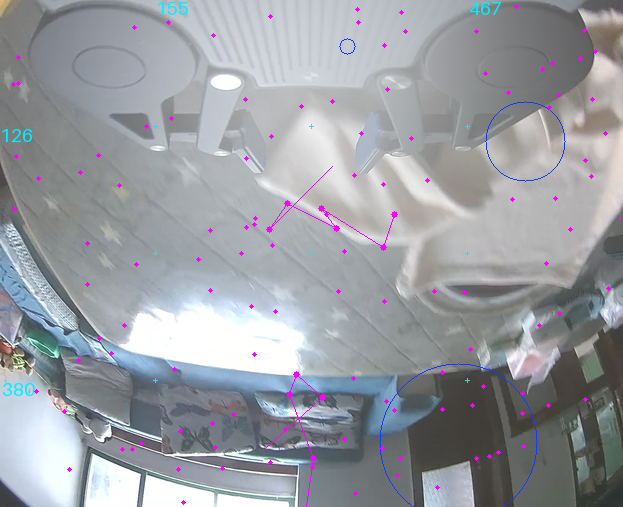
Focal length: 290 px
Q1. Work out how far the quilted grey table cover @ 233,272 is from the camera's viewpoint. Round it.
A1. 0.28 m

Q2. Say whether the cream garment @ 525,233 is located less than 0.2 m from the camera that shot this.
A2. Nope

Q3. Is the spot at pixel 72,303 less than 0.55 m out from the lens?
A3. Nope

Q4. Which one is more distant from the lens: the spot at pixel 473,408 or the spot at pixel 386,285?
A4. The spot at pixel 473,408

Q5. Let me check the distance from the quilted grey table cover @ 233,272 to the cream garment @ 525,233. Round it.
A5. 0.31 m

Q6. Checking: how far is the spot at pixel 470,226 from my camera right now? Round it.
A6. 0.24 m

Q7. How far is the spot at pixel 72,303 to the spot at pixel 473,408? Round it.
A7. 2.97 m

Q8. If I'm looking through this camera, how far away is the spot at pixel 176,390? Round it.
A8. 1.47 m

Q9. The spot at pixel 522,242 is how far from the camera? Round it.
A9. 0.25 m

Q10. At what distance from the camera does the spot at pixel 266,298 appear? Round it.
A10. 0.31 m

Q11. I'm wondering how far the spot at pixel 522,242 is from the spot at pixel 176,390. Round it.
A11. 1.87 m

